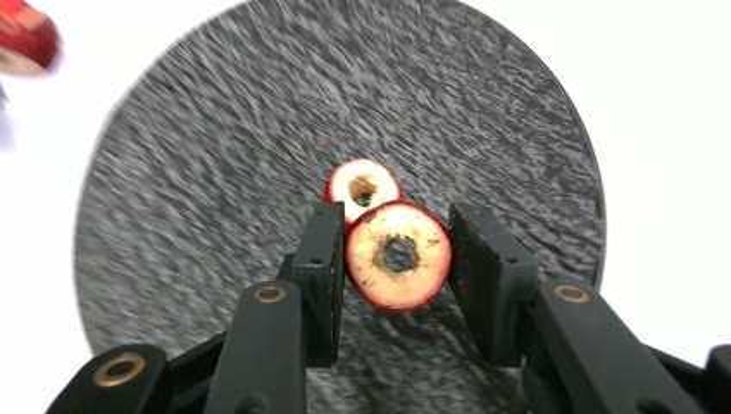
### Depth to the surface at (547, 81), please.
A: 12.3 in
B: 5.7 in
B

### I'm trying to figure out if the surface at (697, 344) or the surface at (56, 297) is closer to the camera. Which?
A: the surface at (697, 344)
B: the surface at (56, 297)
A

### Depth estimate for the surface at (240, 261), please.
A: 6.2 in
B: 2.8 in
A

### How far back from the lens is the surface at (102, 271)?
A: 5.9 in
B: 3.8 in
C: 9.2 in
A

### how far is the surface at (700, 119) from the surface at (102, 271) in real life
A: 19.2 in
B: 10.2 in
B

